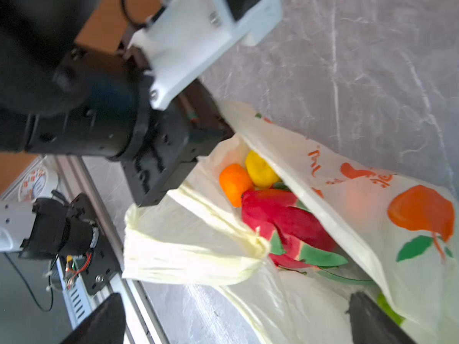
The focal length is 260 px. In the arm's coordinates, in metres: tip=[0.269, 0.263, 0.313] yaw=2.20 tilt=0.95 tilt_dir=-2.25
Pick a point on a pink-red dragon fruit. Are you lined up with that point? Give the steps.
Pink-red dragon fruit: pixel (282, 218)
Going straight down, the gripper lands at: (312, 290)
Error right in the picture ≈ -0.017 m
Error up in the picture ≈ 0.073 m
Picture right, in the arm's axes = (cos(yaw), sin(yaw)) = (cos(2.20), sin(2.20)) = (-0.589, 0.808)
Picture up, in the arm's axes = (-sin(yaw), cos(yaw)) = (-0.808, -0.589)
Move = error right × picture right + error up × picture up = -0.017 × (-0.589, 0.808) + 0.073 × (-0.808, -0.589) = (-0.049, -0.057) m
Goal = tip + move = (0.269, 0.263) + (-0.049, -0.057) = (0.220, 0.206) m
Length of the move = √((-0.049)² + (-0.057)²) = 0.075 m
Lined up (within 0.02 m)? 0.075 ≥ 0.02, so no
